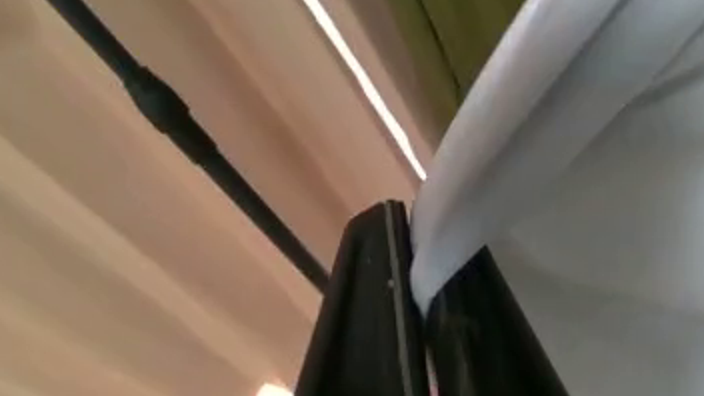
Please tell me the depth of pixel (381, 17) as seen from the camera. (Unit: millimetres) Reply in plain English. Close to 758 mm.
Which has the lower depth value, pixel (217, 371) or pixel (155, 247)? Reply in plain English. Pixel (155, 247) is nearer the lens.
What's the range from the camera to pixel (257, 157) (millimetres)? Reply in plain English. That's 849 mm.
